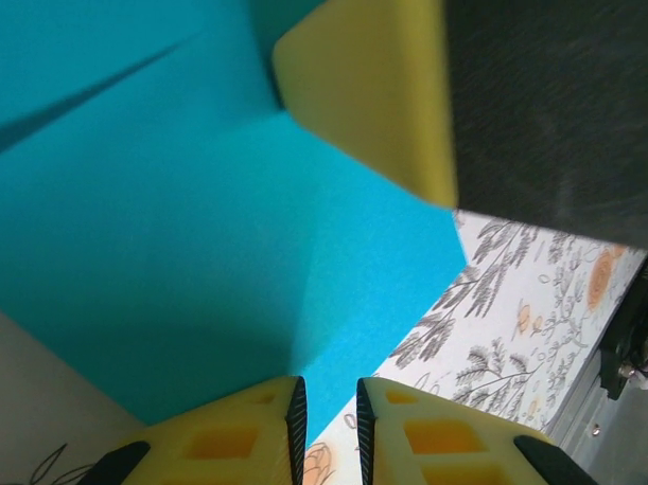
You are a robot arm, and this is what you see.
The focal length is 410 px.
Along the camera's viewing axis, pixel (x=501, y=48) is 1.9 inches out.
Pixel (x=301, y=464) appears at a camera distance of 3.2 inches.
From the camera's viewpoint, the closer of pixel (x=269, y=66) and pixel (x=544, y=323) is pixel (x=269, y=66).
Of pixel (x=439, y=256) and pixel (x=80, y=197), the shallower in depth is pixel (x=80, y=197).
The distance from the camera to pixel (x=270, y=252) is 3.5 inches.
